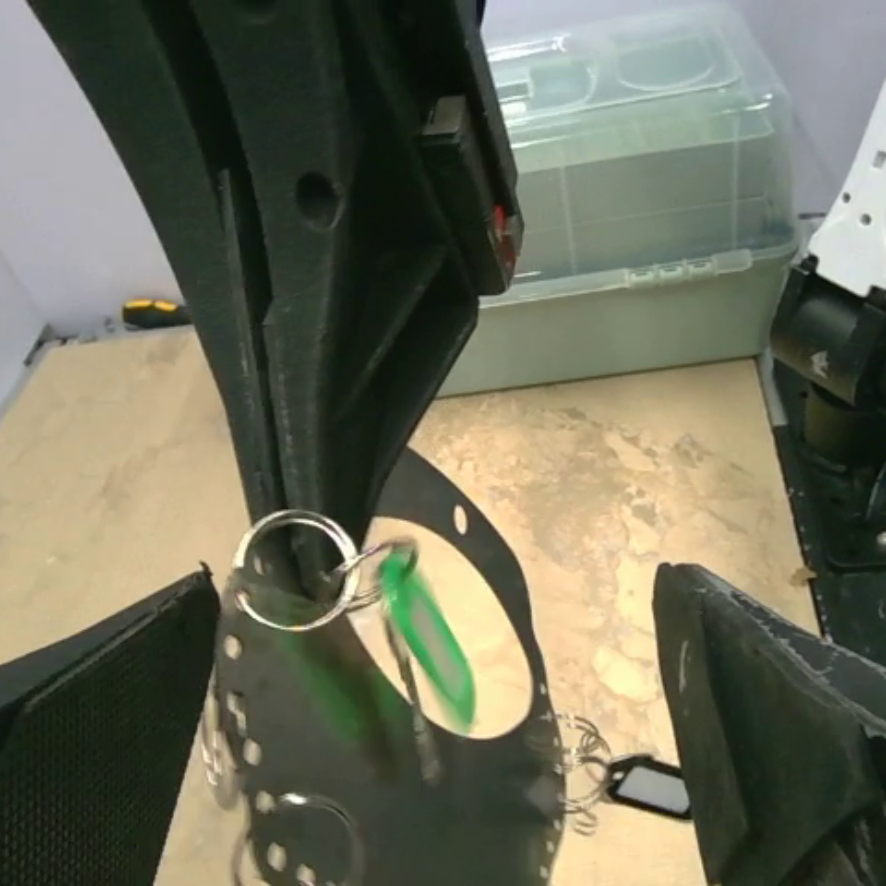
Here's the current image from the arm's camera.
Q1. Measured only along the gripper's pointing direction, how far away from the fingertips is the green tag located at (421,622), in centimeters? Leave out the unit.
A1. 0.8

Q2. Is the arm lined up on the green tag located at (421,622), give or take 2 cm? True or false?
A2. False.

